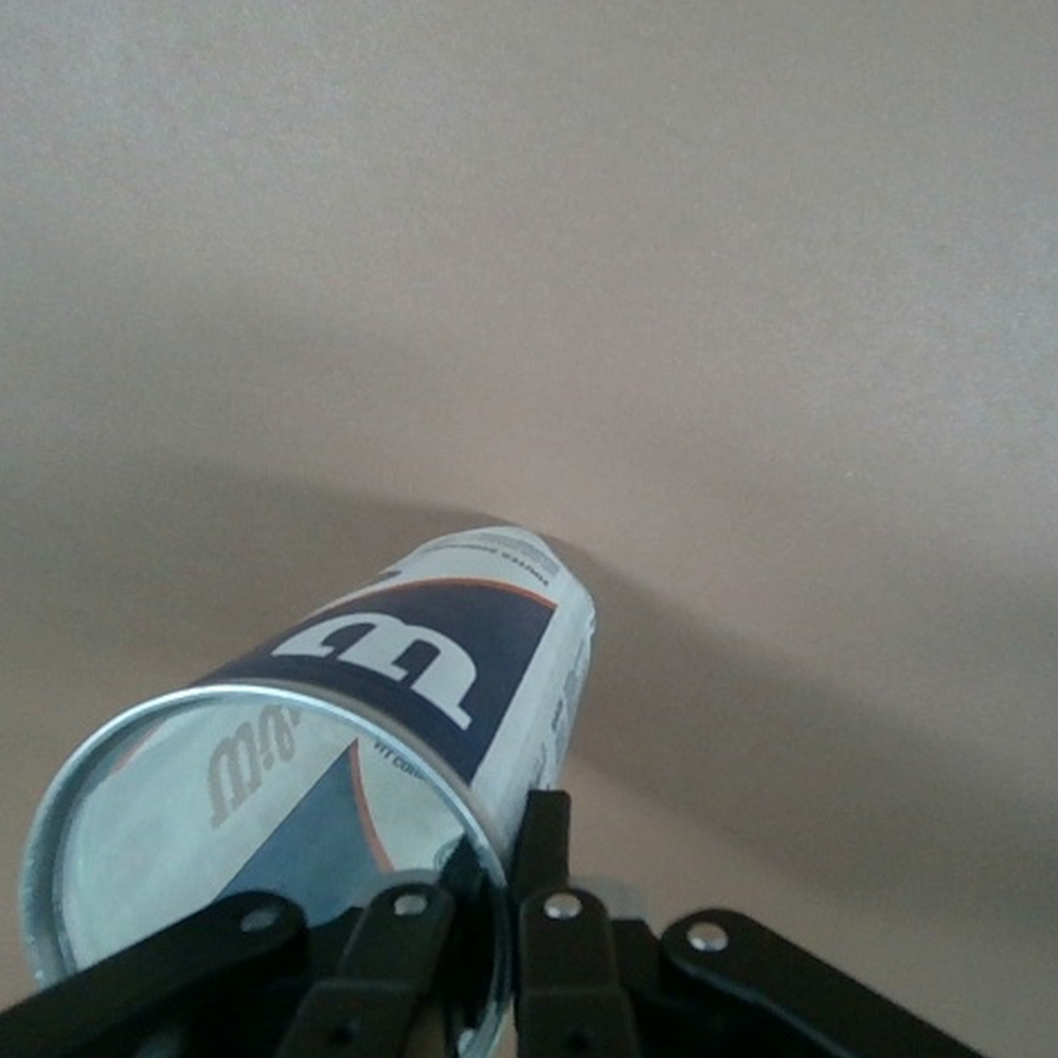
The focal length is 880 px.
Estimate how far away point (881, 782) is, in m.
0.339
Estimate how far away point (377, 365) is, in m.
0.315
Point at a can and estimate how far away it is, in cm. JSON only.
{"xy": [379, 739], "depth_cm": 13.0}
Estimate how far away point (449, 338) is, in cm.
31.1
